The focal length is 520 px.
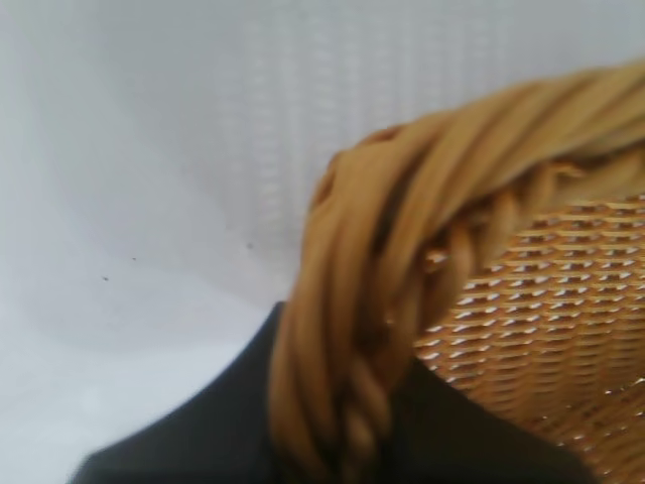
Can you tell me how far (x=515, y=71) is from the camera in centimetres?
22.8

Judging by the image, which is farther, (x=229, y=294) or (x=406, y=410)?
(x=229, y=294)

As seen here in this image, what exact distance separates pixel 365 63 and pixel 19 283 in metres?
0.153

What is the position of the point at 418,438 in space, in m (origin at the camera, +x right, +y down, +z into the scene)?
(0.011, 0.025, 0.063)

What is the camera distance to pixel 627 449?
0.678ft

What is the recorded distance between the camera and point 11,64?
16.8cm

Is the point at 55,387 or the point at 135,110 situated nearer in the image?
the point at 135,110

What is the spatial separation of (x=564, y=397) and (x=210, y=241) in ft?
0.509

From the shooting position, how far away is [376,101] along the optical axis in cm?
21.1

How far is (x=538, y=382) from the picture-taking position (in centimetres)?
20.1

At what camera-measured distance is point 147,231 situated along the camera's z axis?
0.199 m

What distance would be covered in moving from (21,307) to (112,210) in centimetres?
4.9

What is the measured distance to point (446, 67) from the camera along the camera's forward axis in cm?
21.6

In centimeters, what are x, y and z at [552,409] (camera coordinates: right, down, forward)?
(9.0, 7.3, 21.2)

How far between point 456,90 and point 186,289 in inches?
5.49

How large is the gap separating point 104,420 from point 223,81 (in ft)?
0.483

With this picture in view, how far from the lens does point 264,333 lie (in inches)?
4.04

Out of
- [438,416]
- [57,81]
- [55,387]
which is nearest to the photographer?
[438,416]

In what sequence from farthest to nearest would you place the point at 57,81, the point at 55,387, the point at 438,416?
the point at 55,387
the point at 57,81
the point at 438,416

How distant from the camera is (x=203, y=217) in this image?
0.204 meters

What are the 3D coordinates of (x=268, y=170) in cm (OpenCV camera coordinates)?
(-2.4, -2.3, 20.6)

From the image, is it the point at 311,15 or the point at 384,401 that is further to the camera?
the point at 311,15
